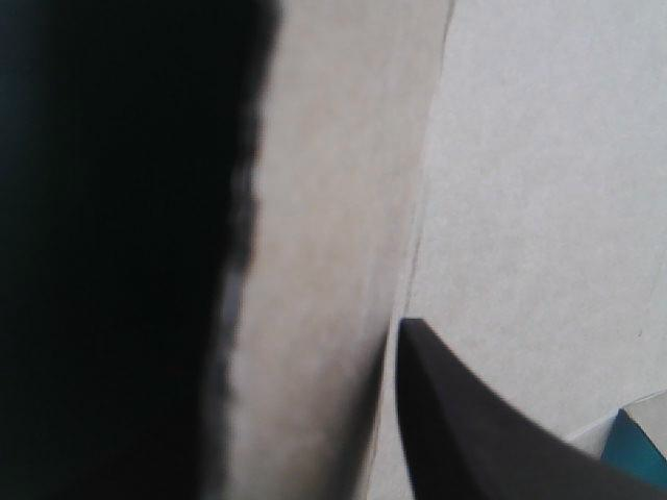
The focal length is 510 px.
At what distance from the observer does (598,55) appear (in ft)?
0.527

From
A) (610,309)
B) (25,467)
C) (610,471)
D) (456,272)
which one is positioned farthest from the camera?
(610,309)

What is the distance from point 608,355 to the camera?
238mm

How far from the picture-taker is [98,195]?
8.2 centimetres

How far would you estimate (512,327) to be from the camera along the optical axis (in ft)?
0.601

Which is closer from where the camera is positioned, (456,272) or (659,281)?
(456,272)

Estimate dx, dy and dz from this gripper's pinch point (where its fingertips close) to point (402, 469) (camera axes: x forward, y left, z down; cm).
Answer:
(5.2, -2.3, 5.0)

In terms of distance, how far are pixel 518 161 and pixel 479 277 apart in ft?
0.123

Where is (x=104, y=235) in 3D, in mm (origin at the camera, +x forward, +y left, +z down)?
(84, 36, 2)

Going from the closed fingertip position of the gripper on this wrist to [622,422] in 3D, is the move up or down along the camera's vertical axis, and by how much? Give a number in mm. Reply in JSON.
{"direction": "down", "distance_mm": 72}

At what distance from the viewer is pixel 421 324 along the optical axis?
0.372 feet

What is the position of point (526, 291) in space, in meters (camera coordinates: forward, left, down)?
(0.181, -0.069, 0.023)

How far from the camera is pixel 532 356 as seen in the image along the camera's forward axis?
0.198 m

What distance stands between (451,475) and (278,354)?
3.1cm

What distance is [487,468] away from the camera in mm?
64

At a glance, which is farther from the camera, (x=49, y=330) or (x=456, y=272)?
(x=456, y=272)

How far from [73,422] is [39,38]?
0.208ft

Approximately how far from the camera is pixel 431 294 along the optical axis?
152mm

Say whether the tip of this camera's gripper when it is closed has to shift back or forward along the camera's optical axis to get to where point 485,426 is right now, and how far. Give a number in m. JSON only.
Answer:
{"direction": "back", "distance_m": 0.045}

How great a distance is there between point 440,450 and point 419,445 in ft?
0.054

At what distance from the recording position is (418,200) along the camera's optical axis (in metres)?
0.135

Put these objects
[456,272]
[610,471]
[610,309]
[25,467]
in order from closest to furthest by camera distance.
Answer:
[610,471] < [25,467] < [456,272] < [610,309]

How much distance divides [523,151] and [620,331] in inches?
5.20

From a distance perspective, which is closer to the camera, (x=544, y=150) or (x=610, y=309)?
(x=544, y=150)

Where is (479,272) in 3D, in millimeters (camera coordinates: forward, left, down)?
(162, -47, 15)

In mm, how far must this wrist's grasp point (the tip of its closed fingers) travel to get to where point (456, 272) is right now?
53

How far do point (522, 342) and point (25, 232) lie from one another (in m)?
0.167
